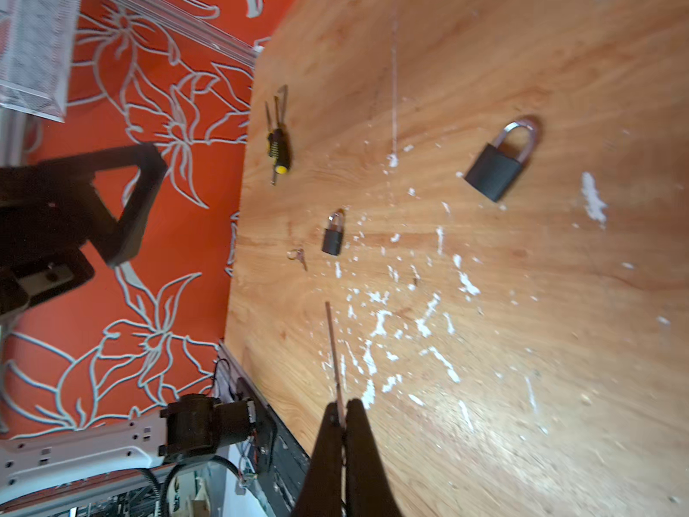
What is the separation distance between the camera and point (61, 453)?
14.47 inches

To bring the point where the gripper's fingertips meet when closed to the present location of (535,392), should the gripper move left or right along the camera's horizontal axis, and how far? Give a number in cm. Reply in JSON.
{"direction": "right", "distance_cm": 11.9}

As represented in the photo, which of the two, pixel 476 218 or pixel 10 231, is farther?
pixel 476 218

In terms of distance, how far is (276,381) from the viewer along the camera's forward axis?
19.03 inches

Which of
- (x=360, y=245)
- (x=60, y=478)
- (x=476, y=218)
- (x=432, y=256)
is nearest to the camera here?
(x=476, y=218)

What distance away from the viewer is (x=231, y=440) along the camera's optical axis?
495mm

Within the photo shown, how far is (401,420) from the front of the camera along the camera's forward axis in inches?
10.45

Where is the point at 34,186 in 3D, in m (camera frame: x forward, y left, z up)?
(0.160, 0.173, 0.038)

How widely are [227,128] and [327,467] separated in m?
0.863

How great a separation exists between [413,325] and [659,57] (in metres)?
0.218

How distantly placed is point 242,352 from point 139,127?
0.544 metres

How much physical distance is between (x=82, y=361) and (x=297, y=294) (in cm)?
56.7

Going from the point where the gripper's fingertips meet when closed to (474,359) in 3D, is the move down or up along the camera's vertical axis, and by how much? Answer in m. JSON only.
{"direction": "down", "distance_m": 0.021}

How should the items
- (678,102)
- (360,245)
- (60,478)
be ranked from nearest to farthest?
1. (678,102)
2. (360,245)
3. (60,478)

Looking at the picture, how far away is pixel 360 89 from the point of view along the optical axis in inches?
14.15

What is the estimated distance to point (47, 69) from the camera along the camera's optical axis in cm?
52.9

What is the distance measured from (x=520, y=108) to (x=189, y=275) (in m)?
0.778

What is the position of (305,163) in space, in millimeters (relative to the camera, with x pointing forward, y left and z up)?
(468, 64, 146)

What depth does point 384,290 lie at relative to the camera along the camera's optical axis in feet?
0.974

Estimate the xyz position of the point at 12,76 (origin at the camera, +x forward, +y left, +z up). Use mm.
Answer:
(508, 592, 304)

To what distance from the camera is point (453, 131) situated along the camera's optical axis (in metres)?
0.245

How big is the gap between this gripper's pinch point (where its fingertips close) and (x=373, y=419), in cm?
22.6

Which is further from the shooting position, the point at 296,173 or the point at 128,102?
the point at 128,102

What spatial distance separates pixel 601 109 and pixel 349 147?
10.05 inches

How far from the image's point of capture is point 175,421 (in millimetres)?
447

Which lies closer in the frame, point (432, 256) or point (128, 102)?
point (432, 256)

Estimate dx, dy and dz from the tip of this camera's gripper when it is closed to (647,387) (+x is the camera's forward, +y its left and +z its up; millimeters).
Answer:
(47, -149, -11)
